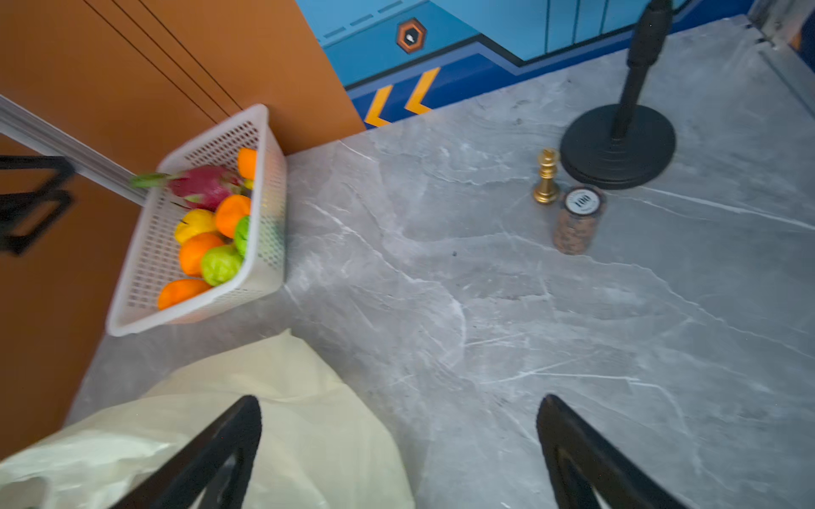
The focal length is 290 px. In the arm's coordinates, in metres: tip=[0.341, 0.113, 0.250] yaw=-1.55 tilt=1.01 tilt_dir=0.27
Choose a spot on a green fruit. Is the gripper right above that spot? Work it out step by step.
Green fruit: at (222, 262)
Spot straight below the gripper: (485, 414)
Gap right in the picture: about -0.363 m
Gap up in the picture: about 0.191 m
Picture right, in the arm's axes = (cos(yaw), sin(yaw)) = (cos(-1.55), sin(-1.55)) = (0.021, -1.000)
Picture up, in the arm's axes = (-sin(yaw), cos(yaw)) = (1.000, 0.021)
Move = gap right * picture right + gap up * picture up = -0.363 * (0.021, -1.000) + 0.191 * (1.000, 0.021) = (0.183, 0.367) m
New position = tip + move = (0.341, 0.113) + (0.183, 0.367) = (0.524, 0.480) m
Distance to move = sqrt(0.183^2 + 0.367^2) = 0.410 m
Lined up (within 0.02 m)? 0.410 >= 0.02, so no
